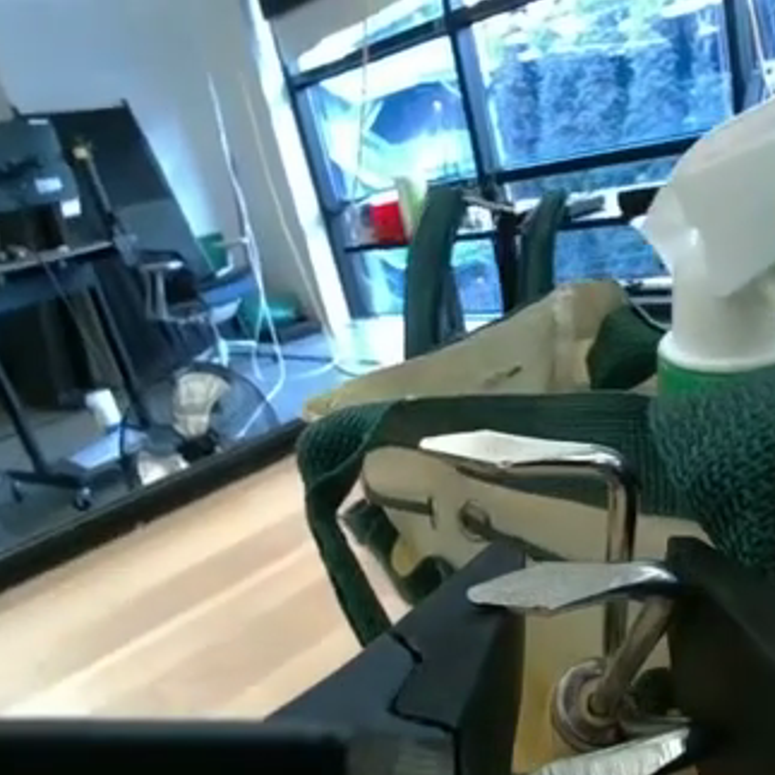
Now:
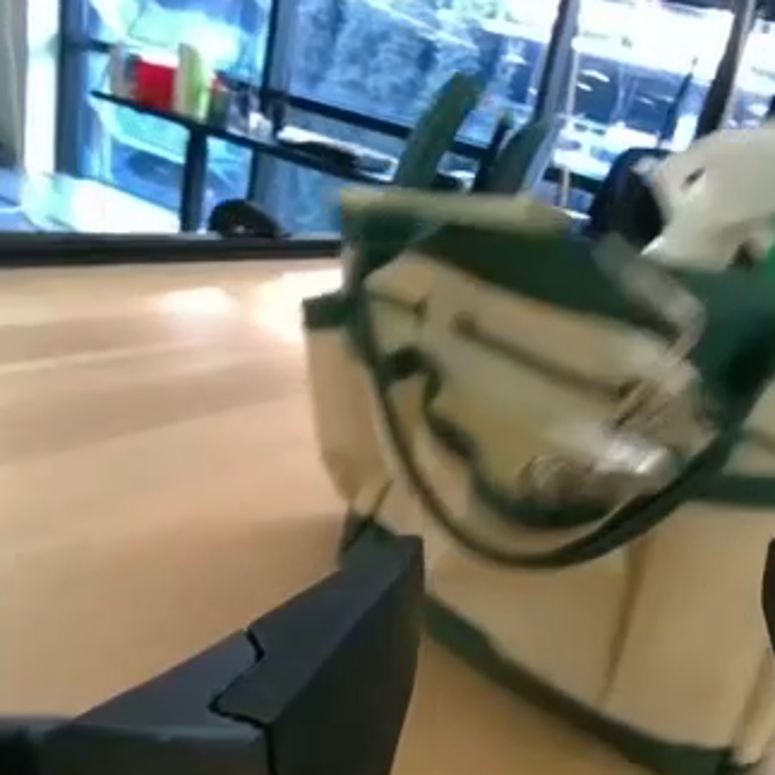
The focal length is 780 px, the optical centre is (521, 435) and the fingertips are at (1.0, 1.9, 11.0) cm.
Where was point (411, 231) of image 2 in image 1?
[361, 429]
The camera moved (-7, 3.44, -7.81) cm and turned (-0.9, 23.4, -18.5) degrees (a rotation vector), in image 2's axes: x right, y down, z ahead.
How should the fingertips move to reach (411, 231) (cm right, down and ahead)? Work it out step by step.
In image 1: (361, 429)
Lens distortion: small
With the camera's turn undone = (361, 429) rotated by (0.9, -23.4, 18.5) degrees = (-3, 296)
Parallax in x = -3 − 411 = -414 px
Pixels from centre = -3 − 521 = -524 px
Depth = (focal length × move right − pixels from centre × move ahead) / parallax = (780 × (-7) − (-524) × (-7.81)) / (-414) = (-5460 − 4092.44) / (-414) = -9552.44 / (-414) = 23.1 cm
Right of the camera = (x − centre x) × depth / focal length = (411 − 521) × 23.1 / 780 = -3.3 cm
Down from the camera = (y − centre y) × depth / focal length = (231 − 435) × 23.1 / 780 = -6.0 cm
Offset = (right, down, depth) − fingertips = (-3.3, -6.0, 23.1) − (1.0, 1.9, 11.0) = (-4.3, -7.9, 12.1) cm
Between the fingers? no
